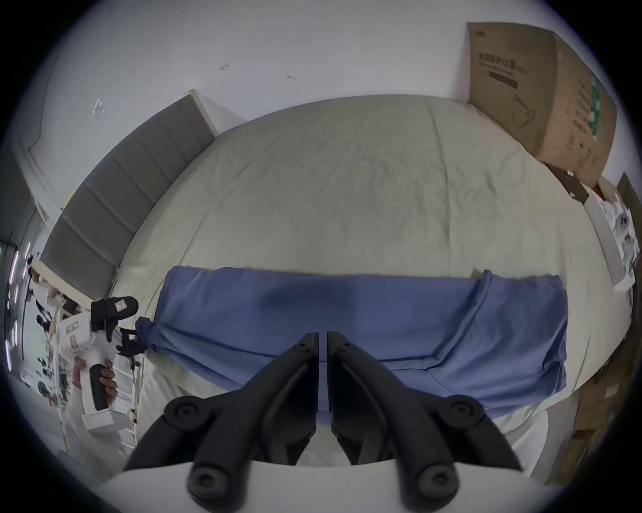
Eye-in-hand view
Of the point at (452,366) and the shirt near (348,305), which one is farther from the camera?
the shirt near (348,305)
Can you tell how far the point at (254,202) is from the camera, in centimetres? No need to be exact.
36 cm
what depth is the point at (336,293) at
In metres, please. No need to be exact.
0.21 m
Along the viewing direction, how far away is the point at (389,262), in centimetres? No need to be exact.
23 cm
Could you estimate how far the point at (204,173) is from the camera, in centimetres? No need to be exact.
57 cm
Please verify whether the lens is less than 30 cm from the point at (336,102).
nope
